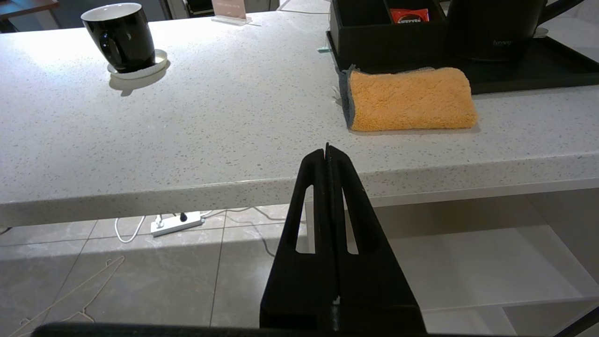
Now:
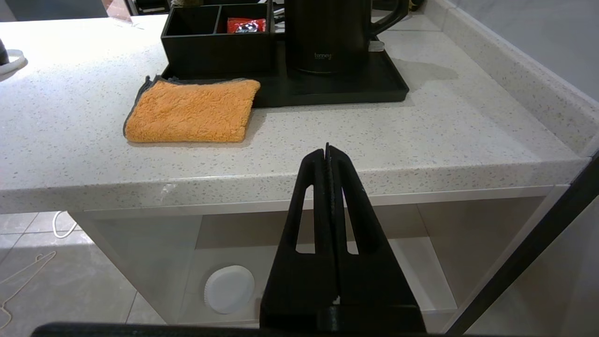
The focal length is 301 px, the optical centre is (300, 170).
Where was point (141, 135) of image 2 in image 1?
[371, 123]
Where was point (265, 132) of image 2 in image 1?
[485, 117]
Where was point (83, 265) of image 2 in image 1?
[154, 269]
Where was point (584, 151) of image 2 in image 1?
out of view
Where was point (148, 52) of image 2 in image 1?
[286, 47]
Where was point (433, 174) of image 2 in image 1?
out of view
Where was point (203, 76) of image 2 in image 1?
[373, 67]
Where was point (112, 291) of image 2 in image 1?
[188, 294]
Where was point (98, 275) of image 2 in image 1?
[171, 278]
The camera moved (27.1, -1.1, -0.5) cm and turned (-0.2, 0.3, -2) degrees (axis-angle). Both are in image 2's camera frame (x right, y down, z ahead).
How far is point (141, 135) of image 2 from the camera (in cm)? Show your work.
Same point in image 1: (371, 123)
Lens distortion: small
With the camera's turn undone = (371, 123) rotated by (0.2, -0.3, 2) degrees = (371, 124)
Parallax in x = 371 - 141 = 230 px
Pixels from centre = 371 - 300 = 71 px
Depth = (focal length * move right - pixels from centre * move ahead) / parallax = (301 * 27.1 - 71 * (-0.5)) / 230 = (8157.1 - (-35.5)) / 230 = 8192.6 / 230 = 35.6 cm
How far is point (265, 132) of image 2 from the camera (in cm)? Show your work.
Same point in image 1: (485, 117)
Lens distortion: small
With the camera's turn undone = (485, 117) rotated by (0.2, -0.3, 2) degrees = (485, 123)
Parallax in x = 485 - 265 = 220 px
Pixels from centre = 485 - 300 = 185 px
Depth = (focal length * move right - pixels from centre * move ahead) / parallax = (301 * 27.1 - 185 * (-0.5)) / 220 = (8157.1 - (-92.5)) / 220 = 8249.6 / 220 = 37.5 cm
